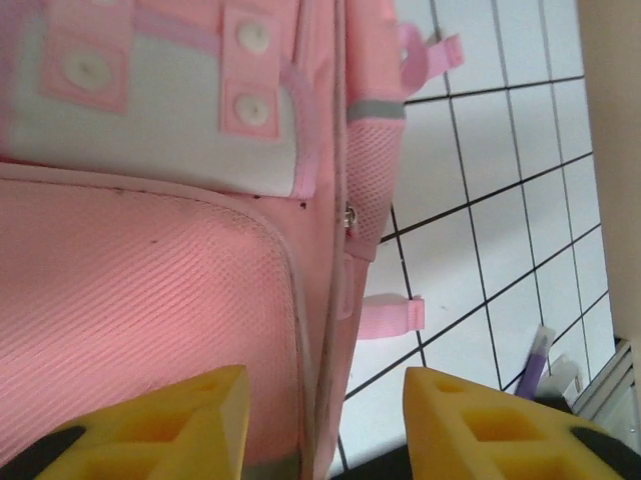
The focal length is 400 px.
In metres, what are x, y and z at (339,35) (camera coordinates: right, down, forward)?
(0.010, -0.102, 0.195)

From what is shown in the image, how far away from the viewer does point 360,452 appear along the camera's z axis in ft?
0.977

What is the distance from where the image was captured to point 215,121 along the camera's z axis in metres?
0.159

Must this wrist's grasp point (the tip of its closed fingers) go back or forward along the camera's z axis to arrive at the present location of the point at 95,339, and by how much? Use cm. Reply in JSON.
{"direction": "forward", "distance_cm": 3.5}

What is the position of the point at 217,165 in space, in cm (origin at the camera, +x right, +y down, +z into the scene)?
(-4.0, -3.1, 15.8)

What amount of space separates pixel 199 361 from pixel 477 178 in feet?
1.063

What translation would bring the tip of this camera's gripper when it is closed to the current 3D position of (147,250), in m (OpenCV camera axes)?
(-0.061, -0.031, 0.044)

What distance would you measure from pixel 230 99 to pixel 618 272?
0.658 meters

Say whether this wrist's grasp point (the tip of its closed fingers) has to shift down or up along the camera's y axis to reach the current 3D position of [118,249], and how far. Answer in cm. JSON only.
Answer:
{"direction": "up", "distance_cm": 3.2}

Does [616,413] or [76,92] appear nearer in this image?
[76,92]

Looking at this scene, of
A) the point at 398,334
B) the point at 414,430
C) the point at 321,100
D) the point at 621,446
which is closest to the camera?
the point at 621,446

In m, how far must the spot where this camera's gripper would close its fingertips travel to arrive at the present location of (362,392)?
0.222

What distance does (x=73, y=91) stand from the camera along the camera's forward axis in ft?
0.443

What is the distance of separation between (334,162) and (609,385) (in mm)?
619

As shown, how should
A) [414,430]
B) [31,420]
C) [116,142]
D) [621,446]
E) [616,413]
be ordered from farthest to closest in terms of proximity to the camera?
[616,413] → [116,142] → [31,420] → [414,430] → [621,446]

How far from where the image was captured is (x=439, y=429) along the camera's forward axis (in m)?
0.070

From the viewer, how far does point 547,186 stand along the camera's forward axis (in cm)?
46.2

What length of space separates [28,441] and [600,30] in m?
0.710

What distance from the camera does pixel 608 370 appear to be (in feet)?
1.872

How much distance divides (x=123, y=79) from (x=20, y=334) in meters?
0.093

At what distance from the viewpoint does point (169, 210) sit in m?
0.143

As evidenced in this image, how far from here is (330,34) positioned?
193 mm

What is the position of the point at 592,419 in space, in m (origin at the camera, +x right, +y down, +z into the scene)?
(0.377, 0.244, 0.540)

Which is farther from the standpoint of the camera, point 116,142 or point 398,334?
point 398,334

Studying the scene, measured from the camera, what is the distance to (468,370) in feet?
1.230

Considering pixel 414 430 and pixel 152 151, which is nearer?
pixel 414 430

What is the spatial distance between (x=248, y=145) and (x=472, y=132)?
0.282 metres
